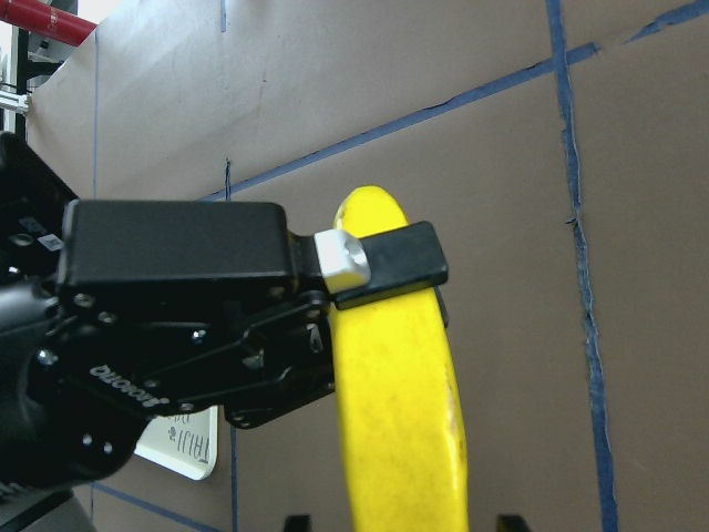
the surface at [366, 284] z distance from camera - 15.5cm
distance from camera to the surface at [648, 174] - 31.1cm
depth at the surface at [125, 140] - 81.6cm
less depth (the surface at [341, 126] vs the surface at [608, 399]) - The surface at [608, 399]
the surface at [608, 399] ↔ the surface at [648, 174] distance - 14.1cm
